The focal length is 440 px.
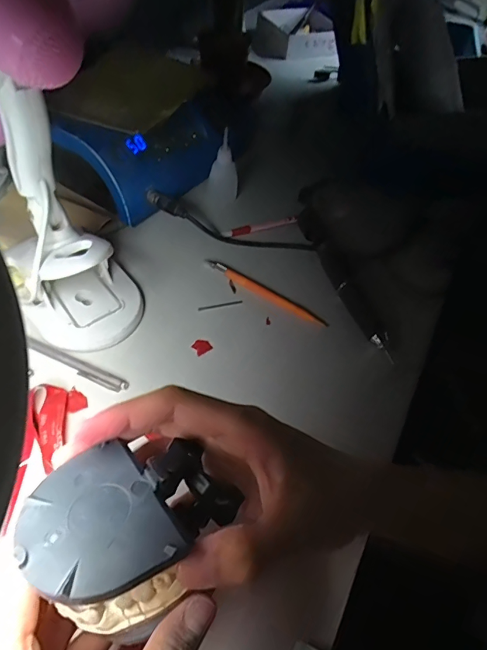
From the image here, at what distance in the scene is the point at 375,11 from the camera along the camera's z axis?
45.5cm

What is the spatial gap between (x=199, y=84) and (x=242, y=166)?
115 mm

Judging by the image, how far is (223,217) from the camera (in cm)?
51.7

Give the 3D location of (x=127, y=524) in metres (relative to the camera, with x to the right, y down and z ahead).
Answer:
(-0.048, 0.083, 0.181)

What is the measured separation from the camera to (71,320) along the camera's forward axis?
381mm

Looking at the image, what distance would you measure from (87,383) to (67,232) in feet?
0.407

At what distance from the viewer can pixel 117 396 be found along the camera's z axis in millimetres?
355

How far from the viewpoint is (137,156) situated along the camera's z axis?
0.466 meters

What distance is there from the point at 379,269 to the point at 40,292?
0.337m

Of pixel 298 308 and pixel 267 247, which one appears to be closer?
pixel 298 308

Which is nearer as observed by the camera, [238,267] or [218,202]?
[238,267]

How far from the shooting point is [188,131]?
513 mm

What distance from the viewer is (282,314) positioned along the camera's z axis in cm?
42.1

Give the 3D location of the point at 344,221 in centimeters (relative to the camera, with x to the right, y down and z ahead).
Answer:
(12.0, -12.2, 52.3)

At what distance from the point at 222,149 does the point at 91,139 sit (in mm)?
134

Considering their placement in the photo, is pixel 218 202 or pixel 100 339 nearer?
pixel 100 339

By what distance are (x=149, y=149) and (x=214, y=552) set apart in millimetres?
421

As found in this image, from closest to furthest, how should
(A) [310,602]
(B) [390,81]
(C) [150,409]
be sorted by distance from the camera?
(C) [150,409] < (A) [310,602] < (B) [390,81]

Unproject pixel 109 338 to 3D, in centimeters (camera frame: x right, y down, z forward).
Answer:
(-11.5, 1.2, 37.8)

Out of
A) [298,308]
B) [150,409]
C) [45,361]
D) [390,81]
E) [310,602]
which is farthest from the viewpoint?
[390,81]

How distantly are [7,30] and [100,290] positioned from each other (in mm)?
212

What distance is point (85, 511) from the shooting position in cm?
18.6

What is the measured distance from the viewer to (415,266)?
499mm
